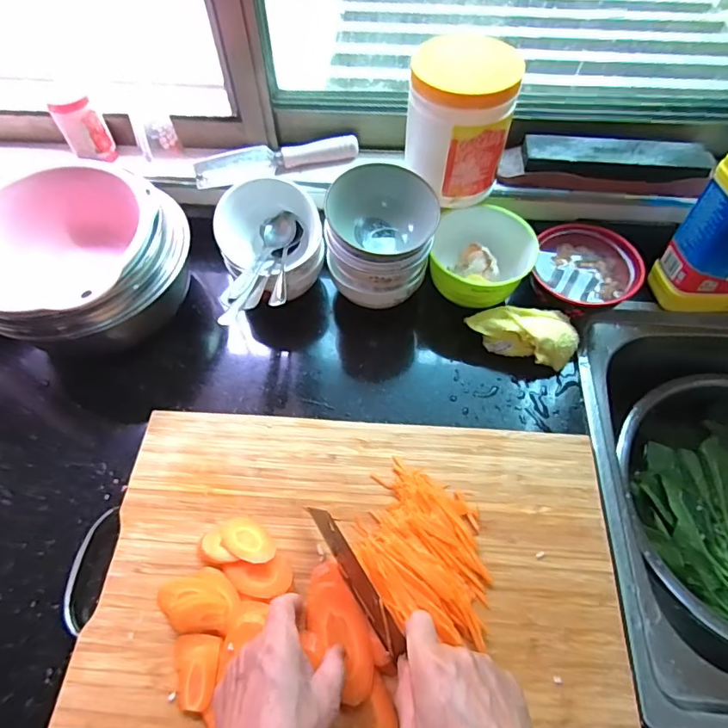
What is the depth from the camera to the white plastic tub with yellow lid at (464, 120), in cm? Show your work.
Opposite edges: (489, 37), (443, 208)
Real size across the line of sight ≈ 18.6 cm
Apparent size = √((489 - 443)² + (208 - 37)²) = 177 px
Focal length ≈ 480 px
Depth = focal length × real size / apparent size = 480 × 18.6 / 177 = 50.4 cm
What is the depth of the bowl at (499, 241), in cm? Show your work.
Opposite edges: (429, 256), (537, 256)
Real size across the line of sight ≈ 12.7 cm
Apparent size = 537 - 429 = 108 px
Depth = focal length × real size / apparent size = 480 × 12.7 / 108 = 56.4 cm
